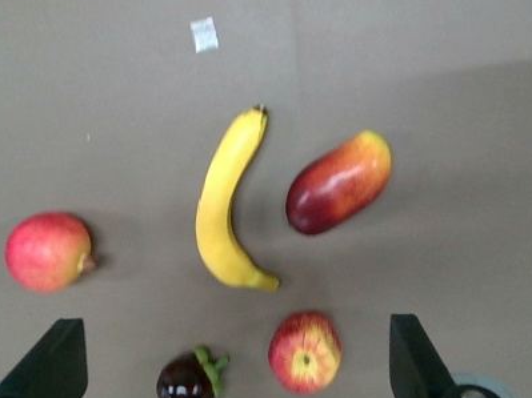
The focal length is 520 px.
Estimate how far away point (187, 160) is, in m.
0.542
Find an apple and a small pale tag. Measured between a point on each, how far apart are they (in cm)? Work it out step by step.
Apple: pixel (306, 352), depth ≈ 48.9 cm
Small pale tag: pixel (202, 35), depth ≈ 52.9 cm
Gap across the image ≈ 32.6 cm
Depth gap = 52.9 - 48.9 = 4.0 cm
Distance = sqrt(gap across the image^2 + depth gap^2) = sqrt(32.6^2 + 4.0^2) = 32.8 cm
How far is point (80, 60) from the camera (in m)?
0.537
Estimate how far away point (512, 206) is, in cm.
53.0
